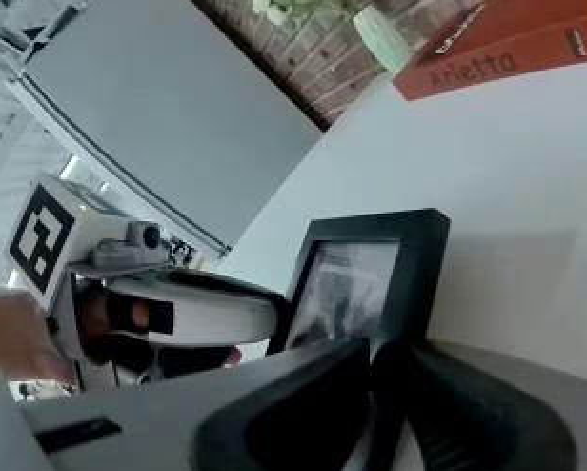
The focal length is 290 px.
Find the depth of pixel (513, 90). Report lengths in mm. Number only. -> 165
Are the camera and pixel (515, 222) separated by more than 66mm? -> yes
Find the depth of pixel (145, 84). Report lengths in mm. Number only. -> 779
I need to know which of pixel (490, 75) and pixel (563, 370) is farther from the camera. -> pixel (490, 75)
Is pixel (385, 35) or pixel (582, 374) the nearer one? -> pixel (582, 374)
